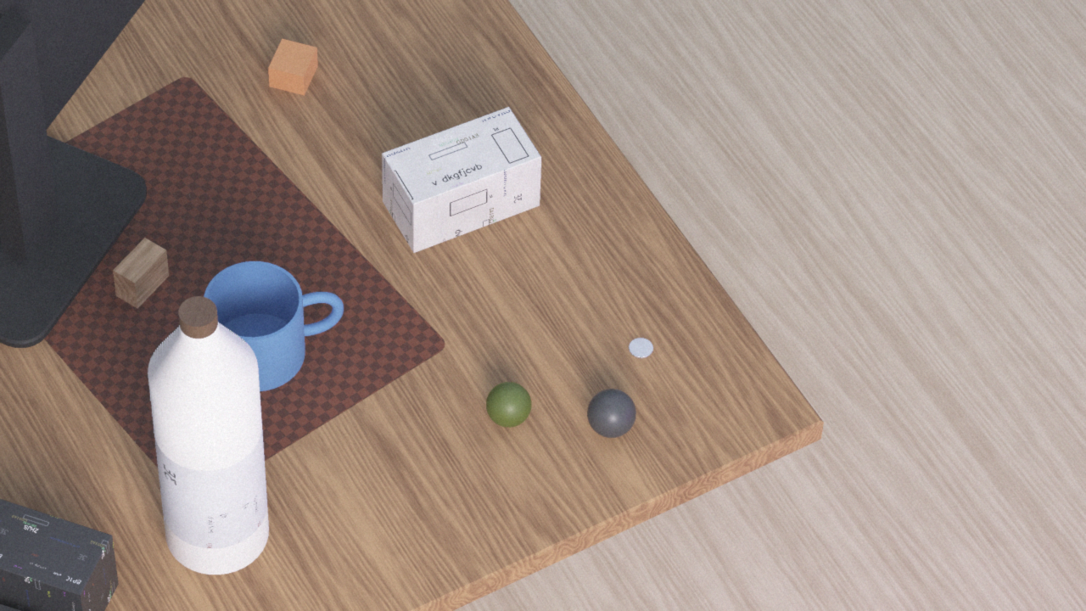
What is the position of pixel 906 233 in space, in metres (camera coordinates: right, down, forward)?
(0.445, -0.088, 4.280)

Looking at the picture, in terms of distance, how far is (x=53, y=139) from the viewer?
3.228 m

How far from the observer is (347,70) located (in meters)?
3.302

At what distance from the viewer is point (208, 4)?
10.980 feet

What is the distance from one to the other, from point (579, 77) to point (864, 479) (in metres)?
0.690

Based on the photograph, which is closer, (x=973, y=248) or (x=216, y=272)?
(x=216, y=272)

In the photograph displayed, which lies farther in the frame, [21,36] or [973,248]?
[973,248]

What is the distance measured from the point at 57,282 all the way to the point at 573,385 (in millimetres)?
472

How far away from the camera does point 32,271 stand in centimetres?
313.4

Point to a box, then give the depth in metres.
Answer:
(461, 179), 3.133 metres

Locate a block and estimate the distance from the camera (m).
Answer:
(293, 67), 3.266 m

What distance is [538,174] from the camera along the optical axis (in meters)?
3.170

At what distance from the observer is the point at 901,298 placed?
4220mm

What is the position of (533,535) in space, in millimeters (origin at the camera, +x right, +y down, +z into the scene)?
(-8, 197, 2990)

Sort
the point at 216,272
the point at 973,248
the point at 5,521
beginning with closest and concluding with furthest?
the point at 5,521 < the point at 216,272 < the point at 973,248

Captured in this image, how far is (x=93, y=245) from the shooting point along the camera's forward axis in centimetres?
315.4

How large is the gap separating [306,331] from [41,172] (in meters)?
0.274

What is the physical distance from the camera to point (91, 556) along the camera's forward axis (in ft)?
9.434

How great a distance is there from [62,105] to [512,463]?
0.527 meters
